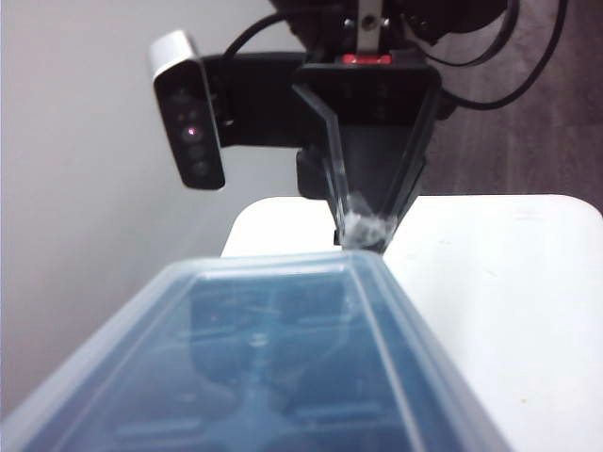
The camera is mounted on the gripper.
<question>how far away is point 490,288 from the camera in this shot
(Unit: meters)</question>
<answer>about 0.435 meters</answer>
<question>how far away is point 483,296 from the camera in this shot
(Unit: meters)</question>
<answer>about 0.431 meters</answer>
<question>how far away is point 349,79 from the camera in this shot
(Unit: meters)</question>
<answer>about 0.178 meters</answer>
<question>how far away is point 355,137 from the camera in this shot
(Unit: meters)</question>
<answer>about 0.178 meters</answer>
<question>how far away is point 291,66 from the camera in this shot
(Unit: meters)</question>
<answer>about 0.203 meters</answer>
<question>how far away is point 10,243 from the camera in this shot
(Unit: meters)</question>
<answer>about 0.624 meters</answer>
